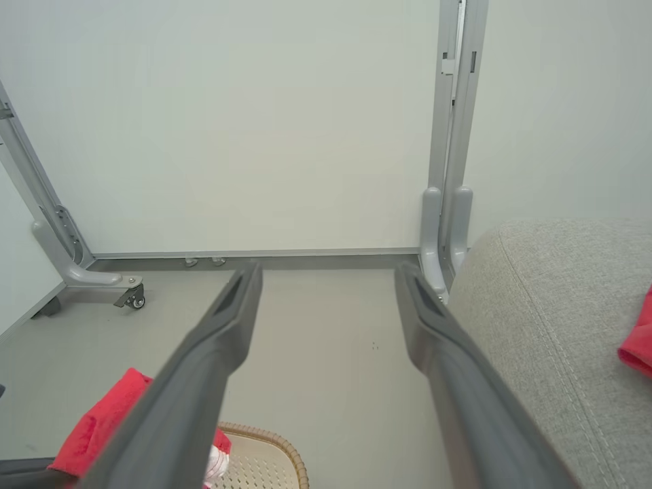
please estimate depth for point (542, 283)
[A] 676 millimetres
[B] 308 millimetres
[B] 308 millimetres
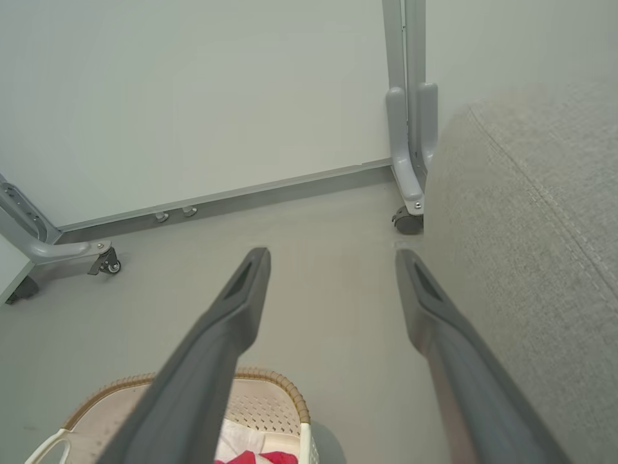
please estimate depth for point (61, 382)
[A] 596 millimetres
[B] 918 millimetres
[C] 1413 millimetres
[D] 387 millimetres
[A] 596 millimetres
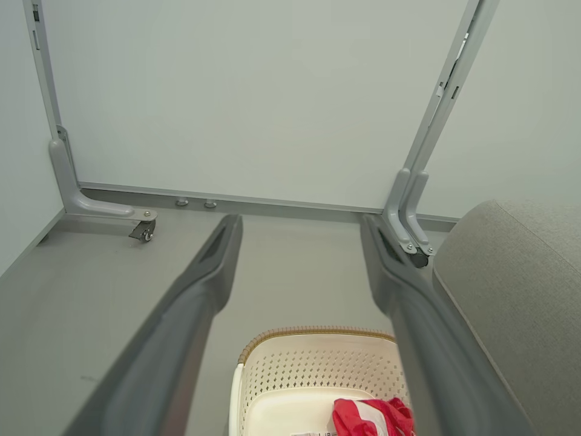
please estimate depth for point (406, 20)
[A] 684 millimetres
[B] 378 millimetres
[A] 684 millimetres
